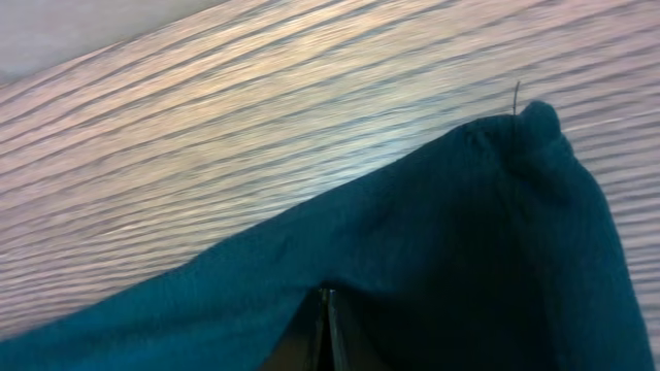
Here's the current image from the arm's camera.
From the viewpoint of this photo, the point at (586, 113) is 9.2 centimetres away.
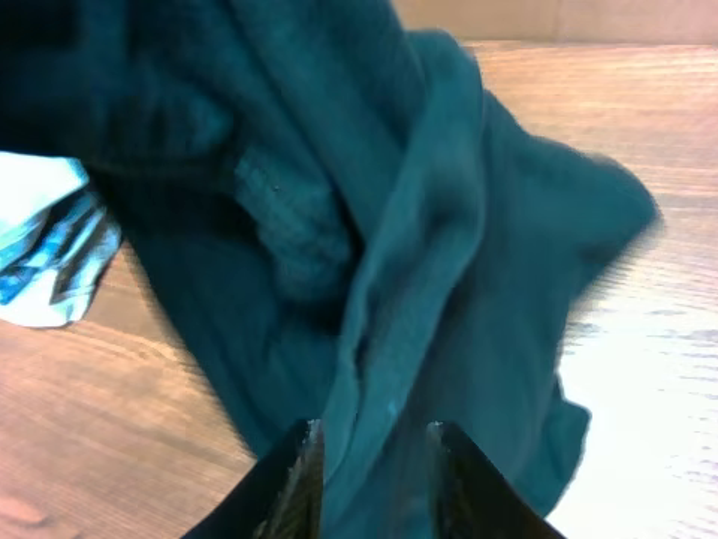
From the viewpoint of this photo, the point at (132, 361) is 45.4 centimetres away.
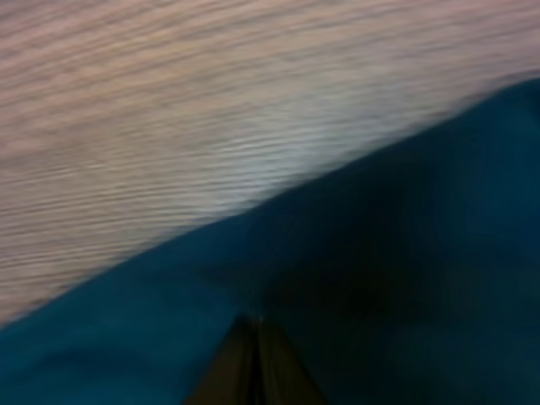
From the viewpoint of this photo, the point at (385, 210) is 12.8 centimetres away.
